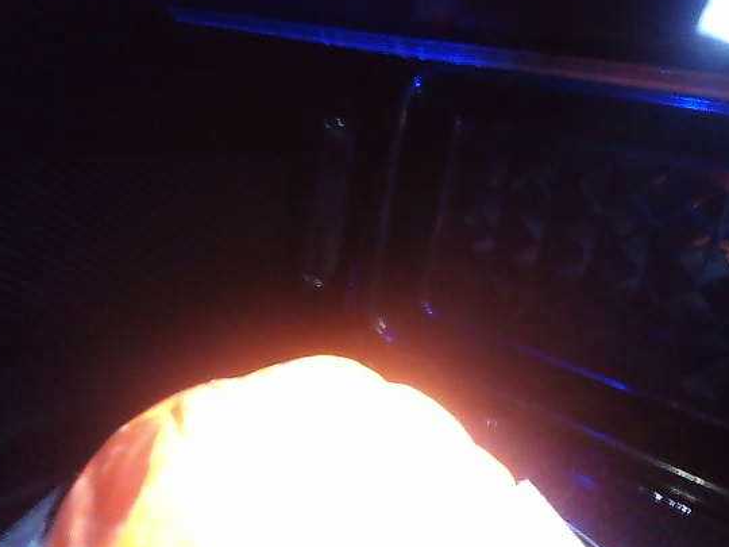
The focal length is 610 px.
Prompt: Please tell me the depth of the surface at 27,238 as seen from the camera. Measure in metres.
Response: 0.223 m or so.

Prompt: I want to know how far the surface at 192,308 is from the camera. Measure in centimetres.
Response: About 30.5 cm from the camera.

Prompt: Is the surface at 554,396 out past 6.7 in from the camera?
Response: yes

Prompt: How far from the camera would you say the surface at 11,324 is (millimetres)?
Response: The depth is 227 mm.

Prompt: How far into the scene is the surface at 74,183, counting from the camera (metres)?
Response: The depth is 0.232 m.

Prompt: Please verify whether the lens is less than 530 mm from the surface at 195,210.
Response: yes

